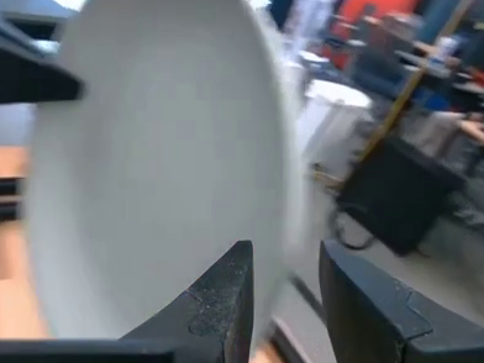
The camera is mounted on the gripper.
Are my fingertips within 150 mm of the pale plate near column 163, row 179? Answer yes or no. Yes.
